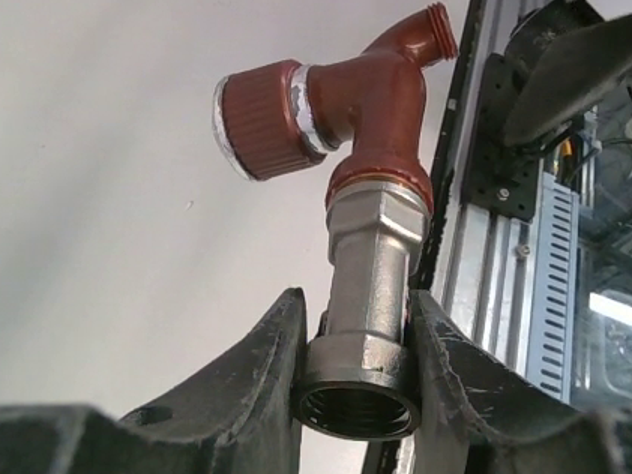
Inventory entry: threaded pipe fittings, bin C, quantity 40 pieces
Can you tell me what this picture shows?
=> A dark two-fingered gripper holds a silver metal fitting joined to a reddish-brown pipe piece with a ribbed cap, above a pale surface with metal rails and machinery at the right.
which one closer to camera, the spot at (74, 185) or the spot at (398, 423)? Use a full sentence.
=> Looking at the spot at (74, 185) and the spot at (398, 423), the camera sits closer to the spot at (398, 423).
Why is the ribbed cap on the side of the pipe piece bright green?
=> The ribbed cap isn't green; it is reddish-brown.
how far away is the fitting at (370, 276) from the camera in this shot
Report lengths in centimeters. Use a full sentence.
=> The z-distance from the camera to the fitting at (370, 276) is 12.6 centimeters.
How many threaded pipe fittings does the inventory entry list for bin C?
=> The entry lists 40 pieces in bin C.
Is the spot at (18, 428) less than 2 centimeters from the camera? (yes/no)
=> no
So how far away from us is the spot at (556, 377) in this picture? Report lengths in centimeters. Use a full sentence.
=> From the lens, the spot at (556, 377) is about 45.0 centimeters away.
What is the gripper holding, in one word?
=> Fitting
